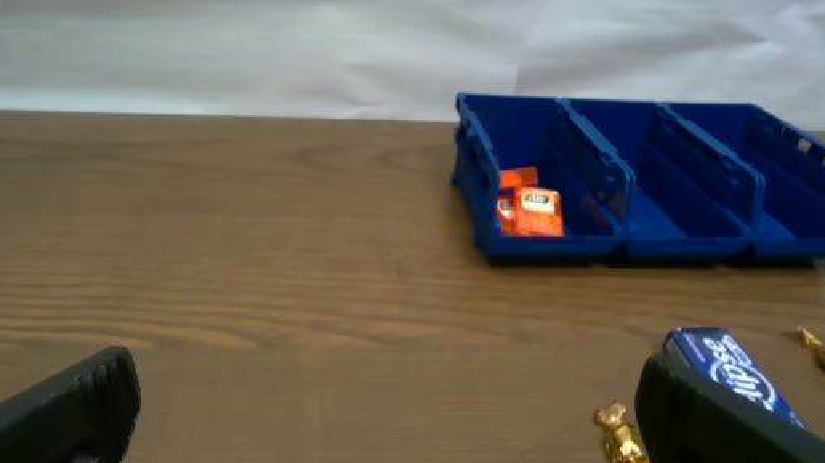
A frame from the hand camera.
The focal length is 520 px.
**Question:** Compute the distance from the fingertips to the orange candies seen at (531, 205). Give it in centimetres.
**Answer:** 33.9 centimetres

